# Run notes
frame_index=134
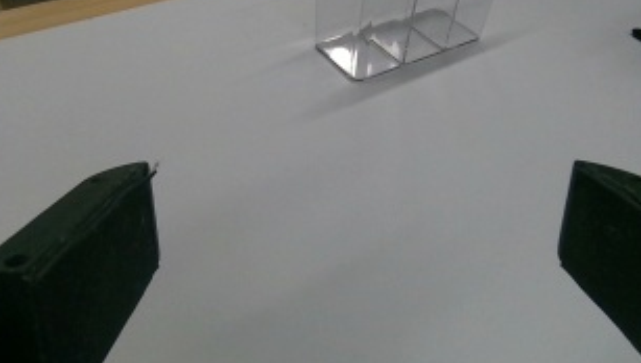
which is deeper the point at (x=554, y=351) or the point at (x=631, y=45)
the point at (x=631, y=45)
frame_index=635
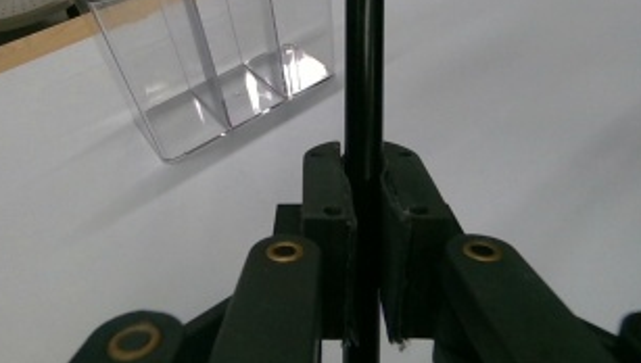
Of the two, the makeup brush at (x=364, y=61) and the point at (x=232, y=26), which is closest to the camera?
the makeup brush at (x=364, y=61)
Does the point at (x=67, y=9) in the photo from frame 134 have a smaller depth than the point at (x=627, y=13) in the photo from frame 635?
no
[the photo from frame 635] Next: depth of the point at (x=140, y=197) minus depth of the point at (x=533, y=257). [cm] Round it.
4 centimeters
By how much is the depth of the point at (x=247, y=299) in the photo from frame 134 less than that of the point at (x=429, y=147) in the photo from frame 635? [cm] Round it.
5 centimeters
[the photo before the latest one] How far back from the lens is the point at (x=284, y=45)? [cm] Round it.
35 centimeters
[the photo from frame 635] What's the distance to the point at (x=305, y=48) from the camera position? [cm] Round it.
27 centimeters
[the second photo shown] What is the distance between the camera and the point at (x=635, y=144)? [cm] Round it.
24 centimeters
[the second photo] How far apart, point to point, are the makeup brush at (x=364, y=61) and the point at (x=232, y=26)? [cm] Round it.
17 centimeters
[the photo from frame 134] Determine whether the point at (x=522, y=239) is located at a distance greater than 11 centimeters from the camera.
yes
